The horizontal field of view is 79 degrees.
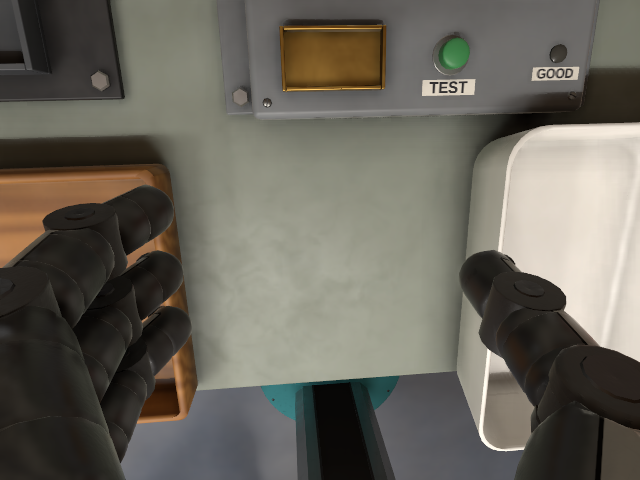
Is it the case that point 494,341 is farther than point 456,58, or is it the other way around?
point 456,58

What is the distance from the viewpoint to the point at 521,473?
0.071 m

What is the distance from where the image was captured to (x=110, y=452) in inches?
1.91

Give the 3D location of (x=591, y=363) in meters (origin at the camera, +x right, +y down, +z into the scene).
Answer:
(0.059, 0.027, 0.085)

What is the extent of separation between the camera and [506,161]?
299 millimetres

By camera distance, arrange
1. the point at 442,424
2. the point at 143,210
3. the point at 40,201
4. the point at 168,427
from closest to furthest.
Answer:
the point at 143,210 < the point at 40,201 < the point at 168,427 < the point at 442,424

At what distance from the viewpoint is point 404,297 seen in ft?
1.357

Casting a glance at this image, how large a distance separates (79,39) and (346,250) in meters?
0.291

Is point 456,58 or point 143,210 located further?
point 456,58

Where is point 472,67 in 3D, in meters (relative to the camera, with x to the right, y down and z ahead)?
(0.123, -0.140, 0.317)

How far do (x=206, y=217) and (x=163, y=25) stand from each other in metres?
0.165

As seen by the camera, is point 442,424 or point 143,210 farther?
point 442,424

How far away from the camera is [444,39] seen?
12.10 inches

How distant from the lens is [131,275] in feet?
0.381

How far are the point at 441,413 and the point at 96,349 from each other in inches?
66.42

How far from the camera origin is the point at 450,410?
1549 mm

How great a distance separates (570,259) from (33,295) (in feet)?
1.533

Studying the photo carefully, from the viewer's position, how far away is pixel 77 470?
0.042 metres

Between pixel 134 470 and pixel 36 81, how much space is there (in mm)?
1629

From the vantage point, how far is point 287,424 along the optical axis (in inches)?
59.16

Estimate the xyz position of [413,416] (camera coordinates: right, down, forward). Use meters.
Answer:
(0.368, 0.695, 1.542)

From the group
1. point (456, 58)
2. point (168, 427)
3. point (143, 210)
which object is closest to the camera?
point (143, 210)

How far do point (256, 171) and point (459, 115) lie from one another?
188 mm
